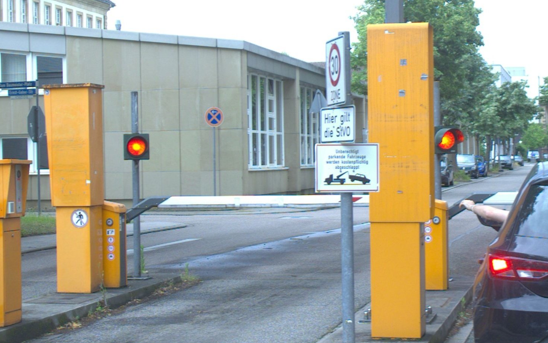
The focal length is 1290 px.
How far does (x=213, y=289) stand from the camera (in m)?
14.3

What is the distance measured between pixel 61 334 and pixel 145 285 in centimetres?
299

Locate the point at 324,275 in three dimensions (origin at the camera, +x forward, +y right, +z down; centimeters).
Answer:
(1551, 61, 124)

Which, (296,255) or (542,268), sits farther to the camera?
(296,255)

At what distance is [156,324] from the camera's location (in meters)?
11.5

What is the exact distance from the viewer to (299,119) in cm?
4638

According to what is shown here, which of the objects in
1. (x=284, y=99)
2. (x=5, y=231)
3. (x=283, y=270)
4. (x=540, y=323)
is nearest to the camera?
(x=540, y=323)

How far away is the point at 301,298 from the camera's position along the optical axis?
1326 centimetres

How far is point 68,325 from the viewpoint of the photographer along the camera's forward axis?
1106cm

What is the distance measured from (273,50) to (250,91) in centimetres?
268

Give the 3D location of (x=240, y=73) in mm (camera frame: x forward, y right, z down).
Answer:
(38938, -1003, -2954)

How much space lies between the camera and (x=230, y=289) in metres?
14.2

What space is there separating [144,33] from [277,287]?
85.9 feet

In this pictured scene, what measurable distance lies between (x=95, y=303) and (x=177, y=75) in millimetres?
27682

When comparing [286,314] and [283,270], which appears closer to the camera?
[286,314]

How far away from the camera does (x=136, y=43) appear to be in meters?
39.7

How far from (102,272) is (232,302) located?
4.45ft

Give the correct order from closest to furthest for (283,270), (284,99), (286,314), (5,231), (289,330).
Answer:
(5,231), (289,330), (286,314), (283,270), (284,99)

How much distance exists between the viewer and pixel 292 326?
1113 cm

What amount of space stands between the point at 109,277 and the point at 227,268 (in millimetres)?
3801

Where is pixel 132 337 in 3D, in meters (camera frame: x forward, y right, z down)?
(10.70, -1.18, 1.37)

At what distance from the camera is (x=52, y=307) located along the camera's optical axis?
11.8 meters

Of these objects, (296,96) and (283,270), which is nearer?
(283,270)
